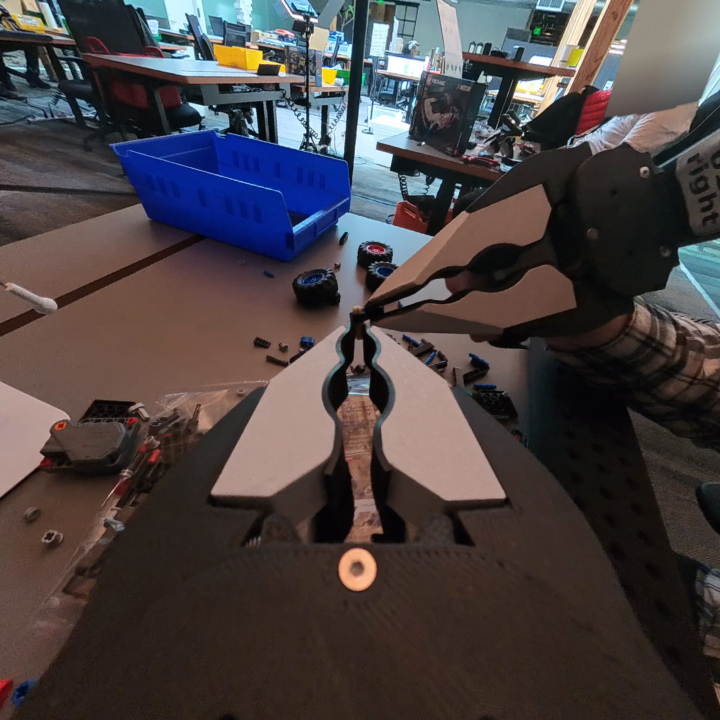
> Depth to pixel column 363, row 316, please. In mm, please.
149
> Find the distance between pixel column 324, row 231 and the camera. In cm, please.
50.1
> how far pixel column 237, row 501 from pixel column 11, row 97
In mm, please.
6120
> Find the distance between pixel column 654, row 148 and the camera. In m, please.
1.275
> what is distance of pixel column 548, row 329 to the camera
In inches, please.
6.0
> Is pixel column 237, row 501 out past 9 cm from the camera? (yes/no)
No.
